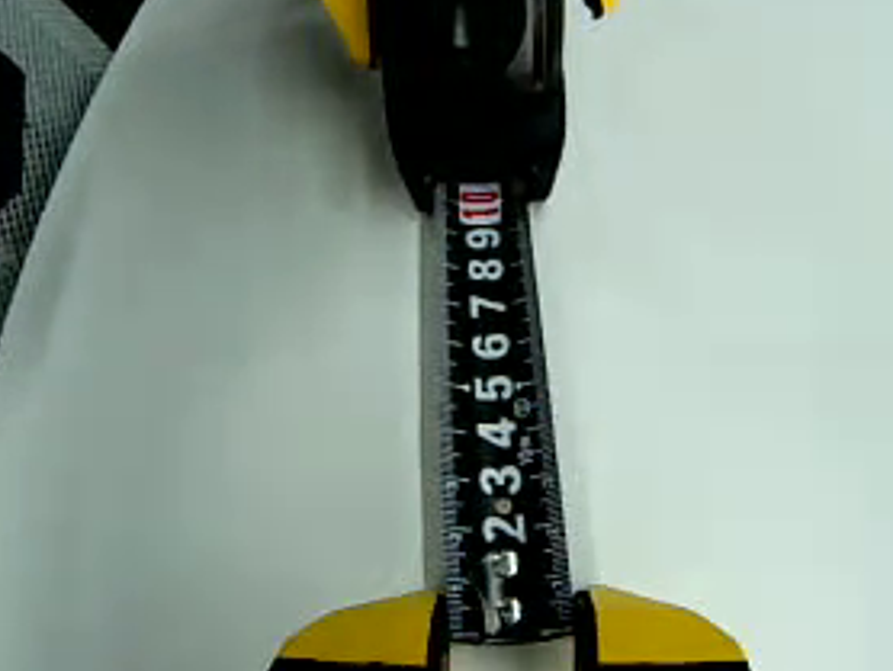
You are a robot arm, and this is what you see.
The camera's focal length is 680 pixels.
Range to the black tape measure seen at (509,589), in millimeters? 114 mm.
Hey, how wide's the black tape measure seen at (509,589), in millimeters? 22 mm.
